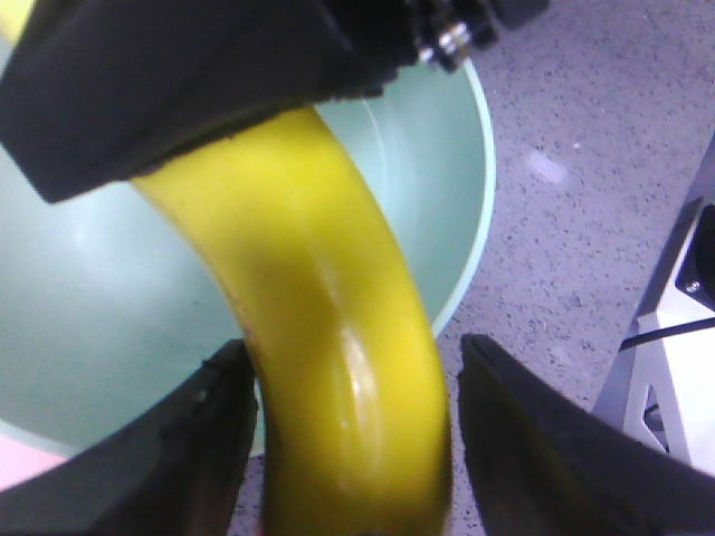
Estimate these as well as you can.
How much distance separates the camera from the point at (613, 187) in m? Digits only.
0.312
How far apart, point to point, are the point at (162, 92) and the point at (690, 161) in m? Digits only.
0.342
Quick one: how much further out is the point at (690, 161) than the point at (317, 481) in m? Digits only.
0.237
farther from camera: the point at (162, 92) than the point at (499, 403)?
no
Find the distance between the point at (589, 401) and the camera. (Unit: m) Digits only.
0.269
